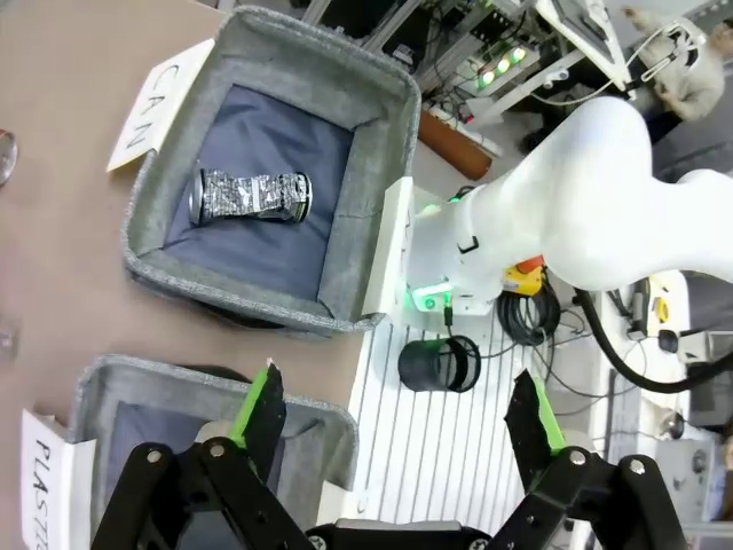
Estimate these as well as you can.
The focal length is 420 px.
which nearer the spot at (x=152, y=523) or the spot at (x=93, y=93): the spot at (x=152, y=523)
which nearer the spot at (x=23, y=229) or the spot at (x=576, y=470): the spot at (x=576, y=470)
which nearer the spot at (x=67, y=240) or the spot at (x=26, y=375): the spot at (x=26, y=375)
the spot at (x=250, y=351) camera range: 39 cm
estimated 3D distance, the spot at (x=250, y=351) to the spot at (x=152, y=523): 32 cm
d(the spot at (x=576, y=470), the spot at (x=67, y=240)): 45 cm
